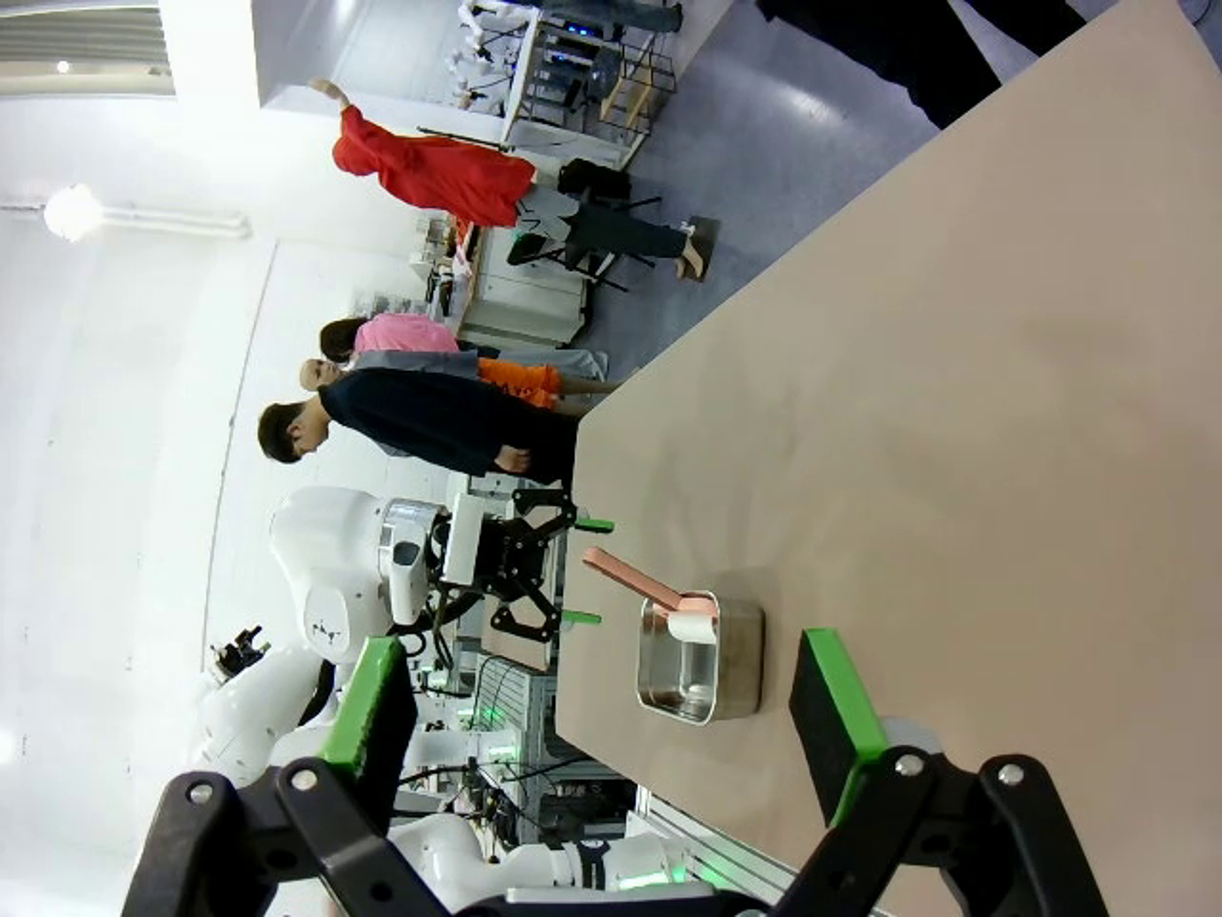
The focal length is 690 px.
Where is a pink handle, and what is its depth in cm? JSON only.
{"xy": [608, 564], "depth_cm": 66.2}
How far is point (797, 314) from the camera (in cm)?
66.1
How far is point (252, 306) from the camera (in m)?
4.25
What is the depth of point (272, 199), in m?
4.08
